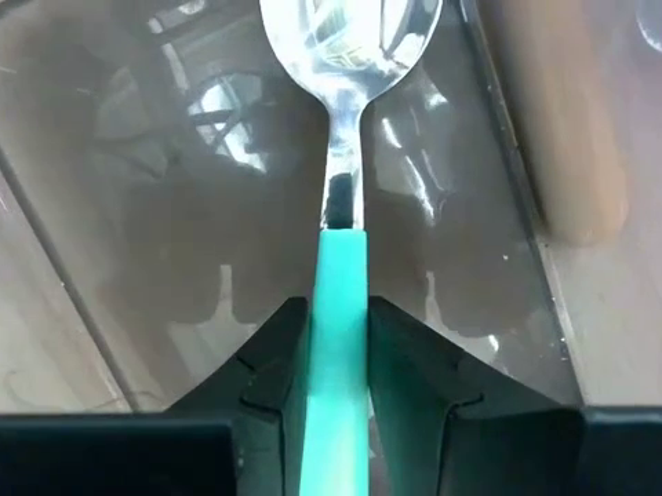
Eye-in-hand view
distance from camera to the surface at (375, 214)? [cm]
approx. 11.5cm
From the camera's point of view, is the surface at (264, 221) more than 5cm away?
yes
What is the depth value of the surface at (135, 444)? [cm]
approx. 3.5cm
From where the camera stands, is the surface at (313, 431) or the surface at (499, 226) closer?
the surface at (313, 431)
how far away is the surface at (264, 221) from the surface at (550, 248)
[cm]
approx. 7.3cm
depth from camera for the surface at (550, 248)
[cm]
approx. 11.6cm
